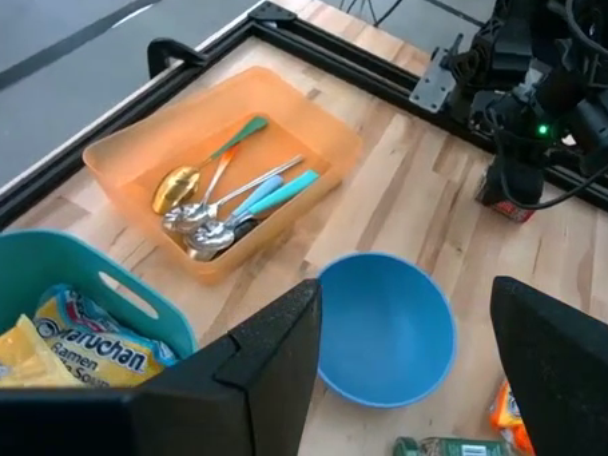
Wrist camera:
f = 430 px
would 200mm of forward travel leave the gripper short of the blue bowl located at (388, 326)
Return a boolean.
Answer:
true
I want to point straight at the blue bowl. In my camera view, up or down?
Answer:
down
